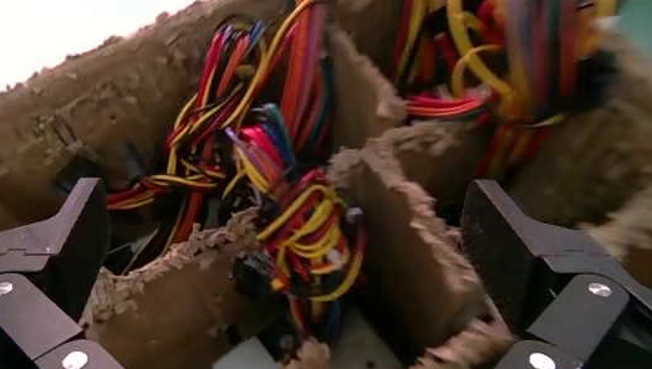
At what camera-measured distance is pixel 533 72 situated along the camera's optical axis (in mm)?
212

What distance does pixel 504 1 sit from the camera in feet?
0.697

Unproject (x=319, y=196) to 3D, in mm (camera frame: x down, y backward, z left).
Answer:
(5, -233, 4)

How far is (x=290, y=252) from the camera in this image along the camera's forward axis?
234 mm

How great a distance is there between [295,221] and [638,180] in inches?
5.66

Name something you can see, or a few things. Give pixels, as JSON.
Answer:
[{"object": "power supply", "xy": [366, 355]}]

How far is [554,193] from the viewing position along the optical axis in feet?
0.945

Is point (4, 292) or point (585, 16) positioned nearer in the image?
point (4, 292)

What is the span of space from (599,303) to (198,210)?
201mm

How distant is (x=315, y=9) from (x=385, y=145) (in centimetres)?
7.0

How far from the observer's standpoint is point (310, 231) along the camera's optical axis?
0.755ft

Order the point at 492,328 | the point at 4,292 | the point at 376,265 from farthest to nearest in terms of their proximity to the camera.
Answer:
the point at 376,265 → the point at 492,328 → the point at 4,292

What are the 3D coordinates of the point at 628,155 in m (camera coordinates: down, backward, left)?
(-0.012, -0.245, -0.125)

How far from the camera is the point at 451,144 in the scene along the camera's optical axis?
258 millimetres

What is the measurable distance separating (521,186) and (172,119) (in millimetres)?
190

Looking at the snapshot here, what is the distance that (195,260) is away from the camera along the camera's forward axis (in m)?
0.230

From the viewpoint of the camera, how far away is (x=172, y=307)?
0.244 m

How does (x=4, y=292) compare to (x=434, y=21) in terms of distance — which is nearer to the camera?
(x=4, y=292)
